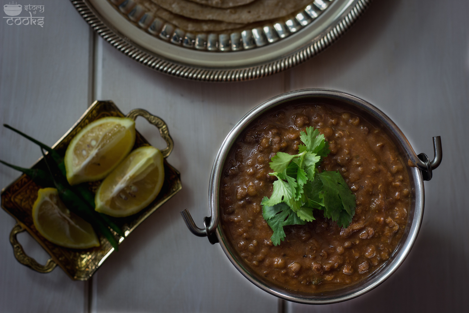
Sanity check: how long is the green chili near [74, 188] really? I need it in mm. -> 128mm
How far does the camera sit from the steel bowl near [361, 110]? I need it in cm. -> 29cm
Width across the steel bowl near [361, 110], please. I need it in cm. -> 14cm
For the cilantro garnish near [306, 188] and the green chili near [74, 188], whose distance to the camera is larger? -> the green chili
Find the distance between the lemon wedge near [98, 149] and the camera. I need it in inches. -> 13in
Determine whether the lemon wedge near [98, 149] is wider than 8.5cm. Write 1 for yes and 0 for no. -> 0
